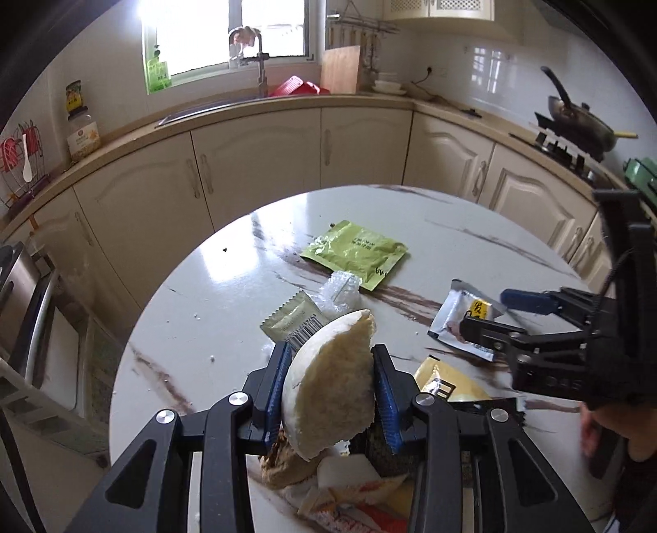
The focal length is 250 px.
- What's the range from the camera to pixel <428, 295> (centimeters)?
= 20.5
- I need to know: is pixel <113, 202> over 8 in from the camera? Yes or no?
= yes
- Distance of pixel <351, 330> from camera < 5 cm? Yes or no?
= no
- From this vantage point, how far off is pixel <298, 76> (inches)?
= 36.0
